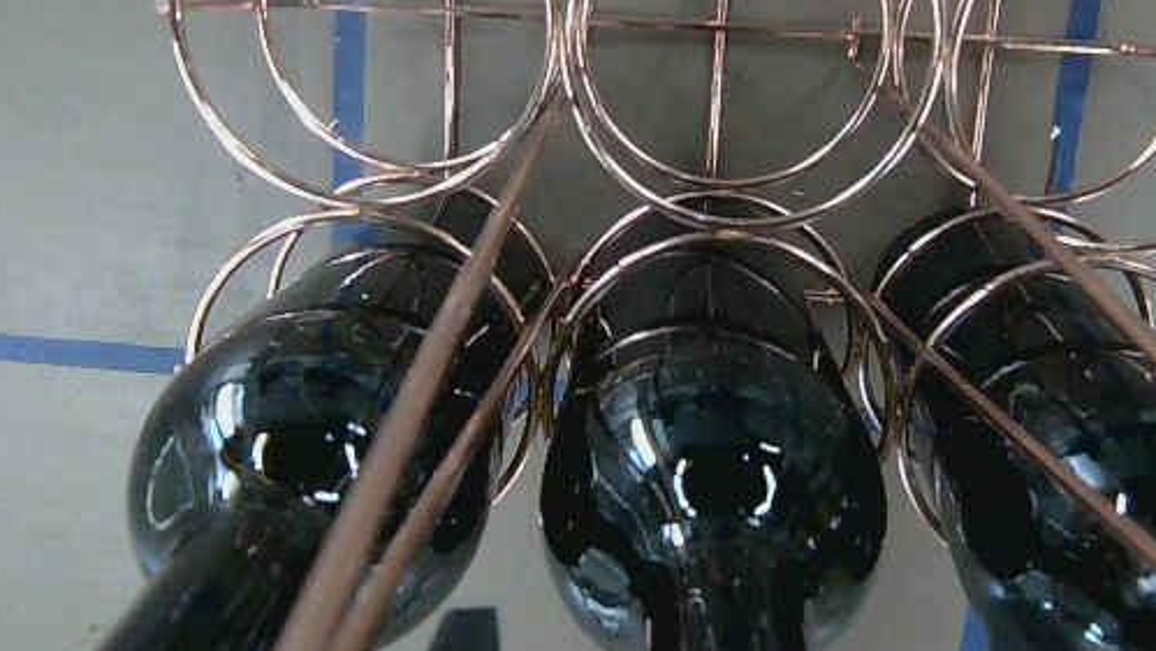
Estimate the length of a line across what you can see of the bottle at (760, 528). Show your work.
Real size ≈ 6.6 cm
Opposite edges: (545, 528), (883, 528)
Apparent size = 883 - 545 = 338 px
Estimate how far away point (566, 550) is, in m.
0.209
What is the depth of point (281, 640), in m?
0.162
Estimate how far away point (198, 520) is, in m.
0.191
